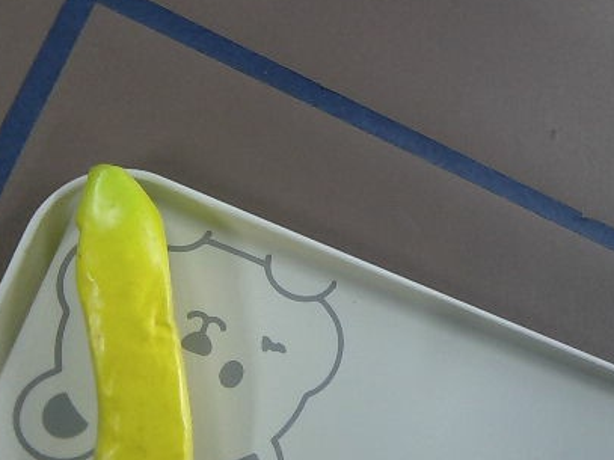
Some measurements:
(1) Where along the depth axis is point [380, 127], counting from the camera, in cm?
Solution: 29.7 centimetres
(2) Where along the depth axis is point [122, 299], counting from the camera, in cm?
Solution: 24.0 centimetres
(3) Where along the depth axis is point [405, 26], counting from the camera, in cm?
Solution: 29.9 centimetres
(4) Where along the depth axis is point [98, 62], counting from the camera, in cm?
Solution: 27.2 centimetres
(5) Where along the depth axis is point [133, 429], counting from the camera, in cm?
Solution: 24.2 centimetres
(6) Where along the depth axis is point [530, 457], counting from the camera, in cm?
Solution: 31.1 centimetres
